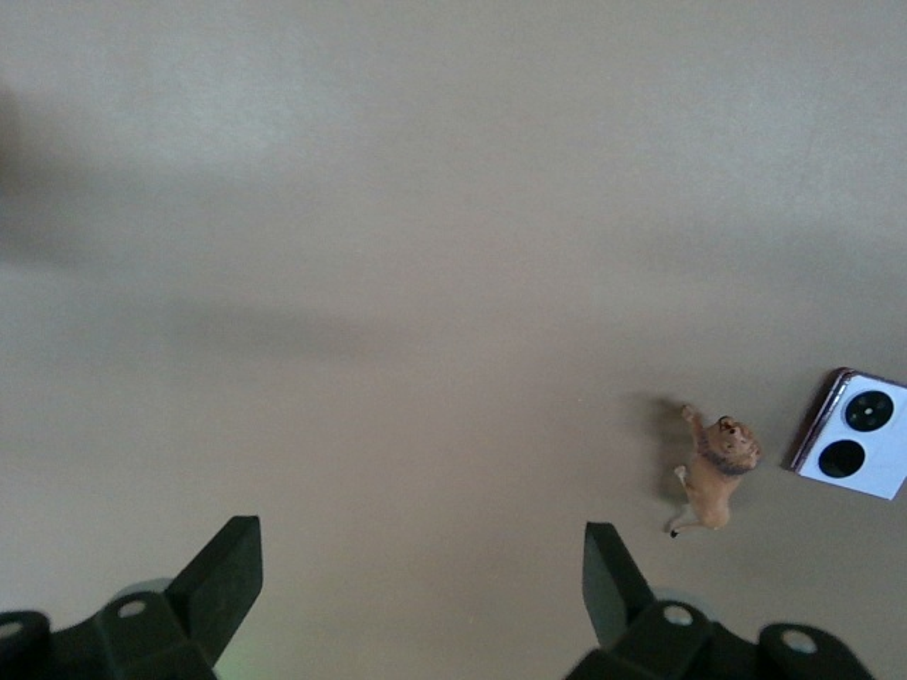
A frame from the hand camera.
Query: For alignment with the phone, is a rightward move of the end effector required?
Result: yes
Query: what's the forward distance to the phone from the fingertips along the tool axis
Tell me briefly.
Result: 22.3 centimetres from the fingertips.
